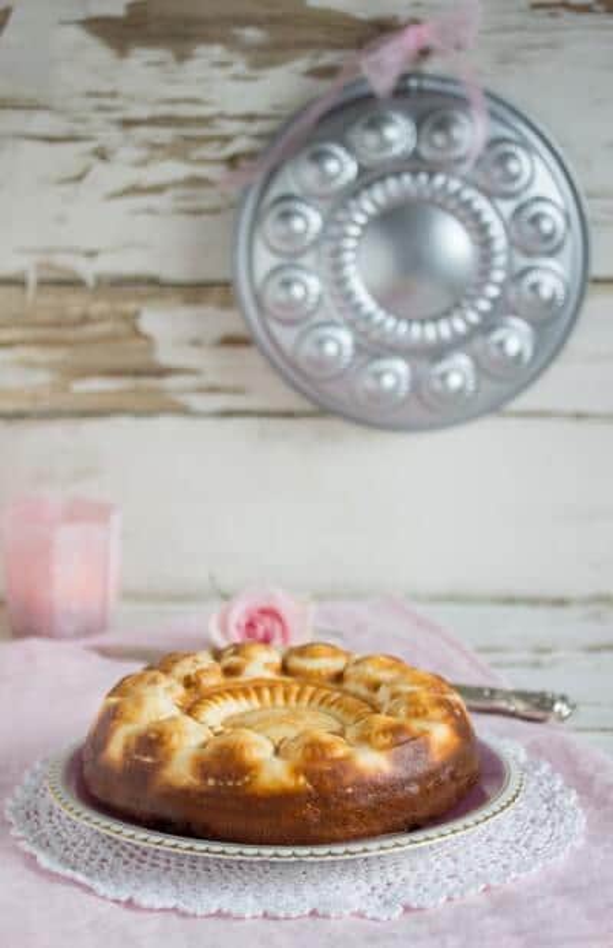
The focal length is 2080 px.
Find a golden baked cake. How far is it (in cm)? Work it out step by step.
Position in the image: (282, 744)
Endpoints: (86, 744), (475, 744)
Apparent size = 475 - 86 = 389 px
Actual size ~ 22.2 cm
Distance from the camera = focal length * actual size / apparent size = 2080 * 22.2 / 389 = 118.7 cm
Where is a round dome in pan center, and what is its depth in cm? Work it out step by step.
Position in the image: (417, 260)
Endpoints: (359, 243), (475, 279)
Apparent size = sqrt((475 - 359)**2 + (279 - 243)**2) = 121 px
Actual size ~ 11.1 cm
Distance from the camera = focal length * actual size / apparent size = 2080 * 11.1 / 121 = 190.8 cm
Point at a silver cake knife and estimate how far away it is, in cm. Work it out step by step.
Position in the image: (469, 691)
Endpoints: (92, 649), (570, 709)
Apparent size = sqrt((570 - 92)**2 + (709 - 649)**2) = 482 px
Actual size ~ 34.1 cm
Distance from the camera = focal length * actual size / apparent size = 2080 * 34.1 / 482 = 147.2 cm
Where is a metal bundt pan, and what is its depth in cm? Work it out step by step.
Position in the image: (413, 256)
Endpoints: (256, 339), (569, 177)
Apparent size = sqrt((569 - 256)**2 + (339 - 177)**2) = 352 px
Actual size ~ 32.1 cm
Distance from the camera = focal length * actual size / apparent size = 2080 * 32.1 / 352 = 189.7 cm
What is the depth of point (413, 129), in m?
1.876
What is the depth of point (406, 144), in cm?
187.6
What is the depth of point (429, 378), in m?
1.913
